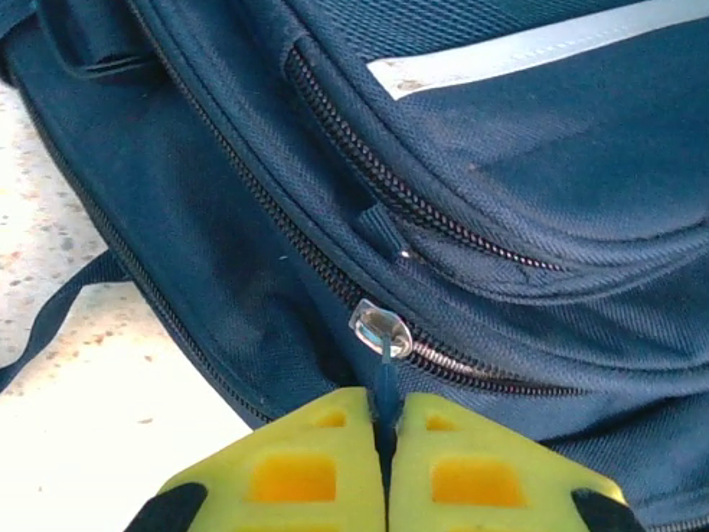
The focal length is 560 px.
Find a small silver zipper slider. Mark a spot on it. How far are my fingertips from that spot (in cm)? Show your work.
Where the fingertips would meet: at (388, 426), depth: about 9.3 cm
Small silver zipper slider: at (375, 325), depth: about 10.6 cm
Ahead = object depth - fingertip depth = 10.6 - 9.3 = 1.3 cm
Right of the fingertips: about -0.2 cm
Down from the fingertips: about -1.4 cm
Total distance = sqrt(ahead^2 + right^2 + down^2) = sqrt(1.3^2 + (-0.2)^2 + (-1.4)^2) = 1.9 cm
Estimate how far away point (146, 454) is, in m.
0.201
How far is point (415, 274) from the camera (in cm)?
10.8
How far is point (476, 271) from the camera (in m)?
0.108
